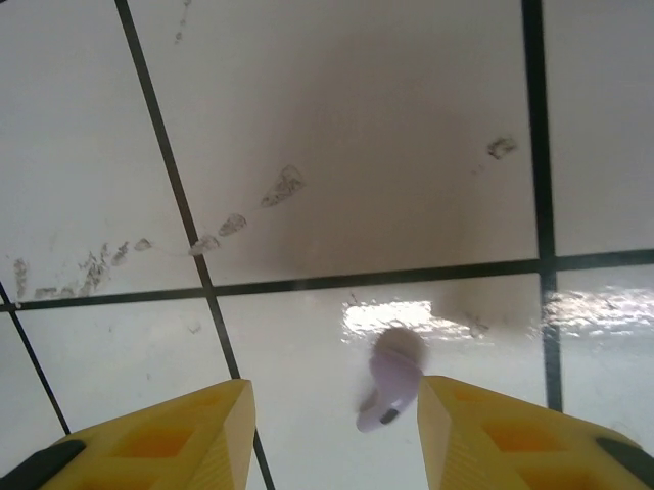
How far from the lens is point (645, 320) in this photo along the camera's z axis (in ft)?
0.317

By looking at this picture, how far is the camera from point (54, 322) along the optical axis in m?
0.162

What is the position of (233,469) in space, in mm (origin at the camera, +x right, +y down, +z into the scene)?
(-18, 42, 77)

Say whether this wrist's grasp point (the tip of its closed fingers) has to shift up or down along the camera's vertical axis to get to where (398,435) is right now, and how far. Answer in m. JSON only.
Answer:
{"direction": "down", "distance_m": 0.026}

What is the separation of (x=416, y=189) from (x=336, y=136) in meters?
0.025

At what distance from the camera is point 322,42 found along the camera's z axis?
0.098 m

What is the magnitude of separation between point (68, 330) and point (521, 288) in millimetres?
166

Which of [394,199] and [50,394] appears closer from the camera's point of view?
[394,199]

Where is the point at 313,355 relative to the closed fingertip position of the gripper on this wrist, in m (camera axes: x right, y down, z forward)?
(-0.006, 0.000, 0.036)

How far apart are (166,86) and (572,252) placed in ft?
0.382

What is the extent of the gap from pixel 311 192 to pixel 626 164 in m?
0.074

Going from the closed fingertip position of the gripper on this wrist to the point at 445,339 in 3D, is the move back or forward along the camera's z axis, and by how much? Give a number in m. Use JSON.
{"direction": "forward", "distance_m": 0.021}

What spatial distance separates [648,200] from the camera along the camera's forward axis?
0.291ft

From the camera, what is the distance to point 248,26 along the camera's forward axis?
0.334ft

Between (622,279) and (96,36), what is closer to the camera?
(622,279)

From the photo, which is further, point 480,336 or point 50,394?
point 50,394

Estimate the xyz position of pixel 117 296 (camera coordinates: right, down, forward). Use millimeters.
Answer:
(-77, 17, 147)

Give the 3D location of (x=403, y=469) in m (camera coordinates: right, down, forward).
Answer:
(0.025, 0.073, 0.133)

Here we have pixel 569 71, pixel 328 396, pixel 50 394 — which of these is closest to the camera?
pixel 569 71

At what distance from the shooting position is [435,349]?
0.116 meters

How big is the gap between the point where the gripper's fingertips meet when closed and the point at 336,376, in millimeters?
37

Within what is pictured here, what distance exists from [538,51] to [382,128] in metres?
0.037

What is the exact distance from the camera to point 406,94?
0.316 ft

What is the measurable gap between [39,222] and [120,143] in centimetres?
5.2

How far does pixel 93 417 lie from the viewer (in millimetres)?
175

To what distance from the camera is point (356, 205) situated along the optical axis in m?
0.109

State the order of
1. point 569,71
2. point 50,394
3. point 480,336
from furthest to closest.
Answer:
point 50,394
point 480,336
point 569,71
